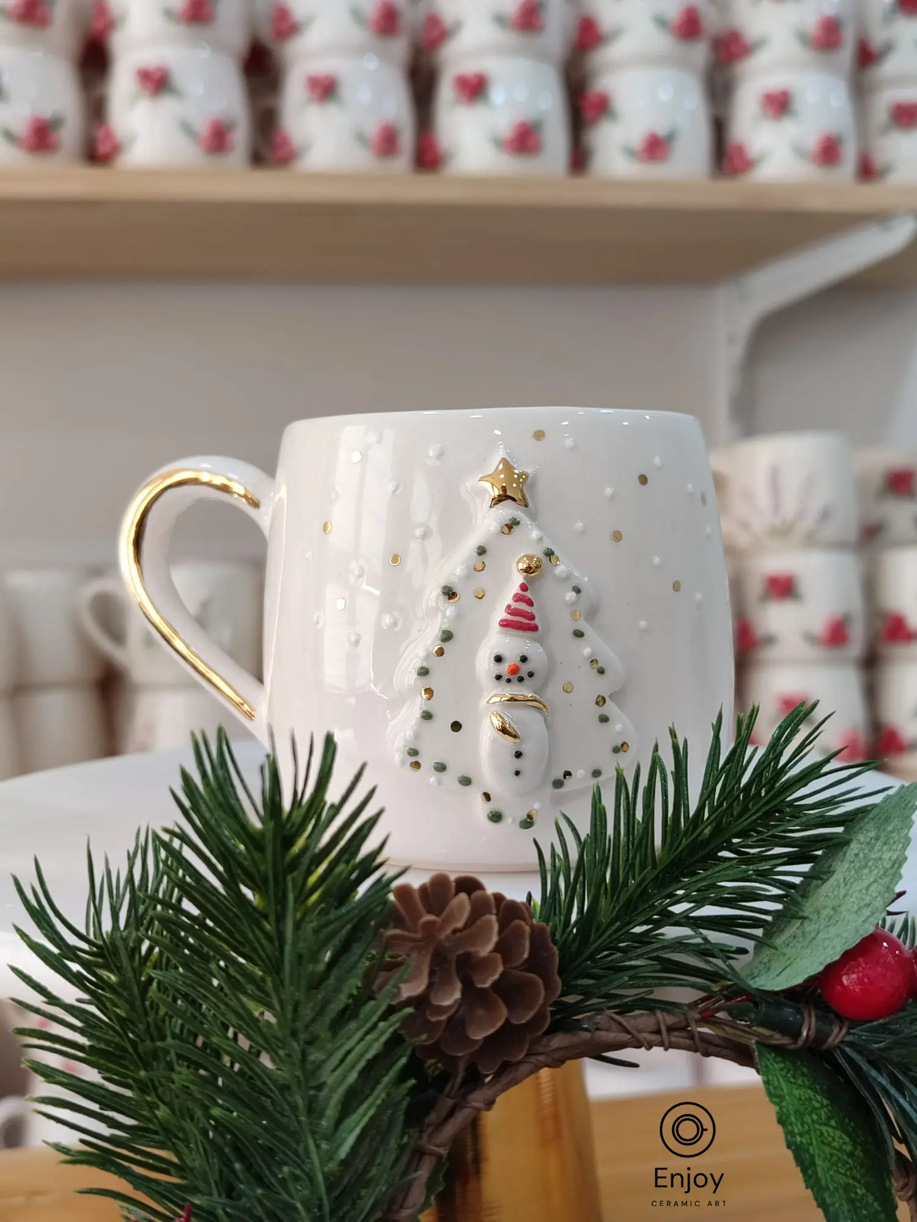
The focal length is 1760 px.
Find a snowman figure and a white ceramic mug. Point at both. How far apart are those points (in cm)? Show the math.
Snowman figure: at (515, 699), depth ≈ 41.6 cm
White ceramic mug: at (463, 607), depth ≈ 41.9 cm
Offset in the image plane ≈ 2.5 cm
Depth offset = 41.9 - 41.6 = 0.3 cm
Straight-line distance = √(offset in the image plane² + depth offset²) = √(2.5² + 0.3²) = 2.5 cm
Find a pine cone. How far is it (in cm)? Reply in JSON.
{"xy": [469, 971], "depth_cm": 31.0}
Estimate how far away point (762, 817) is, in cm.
33.9
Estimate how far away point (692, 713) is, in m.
0.438
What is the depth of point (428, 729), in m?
0.423
